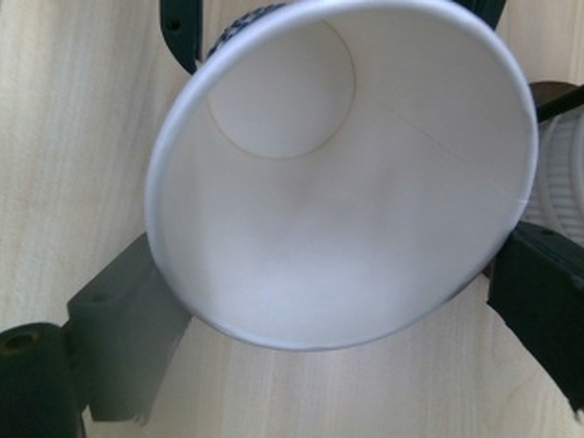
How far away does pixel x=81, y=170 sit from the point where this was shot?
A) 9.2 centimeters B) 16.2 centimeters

B) 16.2 centimeters

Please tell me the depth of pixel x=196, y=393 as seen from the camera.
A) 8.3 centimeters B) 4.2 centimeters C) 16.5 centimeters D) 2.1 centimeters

C) 16.5 centimeters

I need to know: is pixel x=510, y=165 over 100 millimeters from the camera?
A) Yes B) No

B) No

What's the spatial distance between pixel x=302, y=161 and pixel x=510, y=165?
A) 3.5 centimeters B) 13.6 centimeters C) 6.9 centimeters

C) 6.9 centimeters

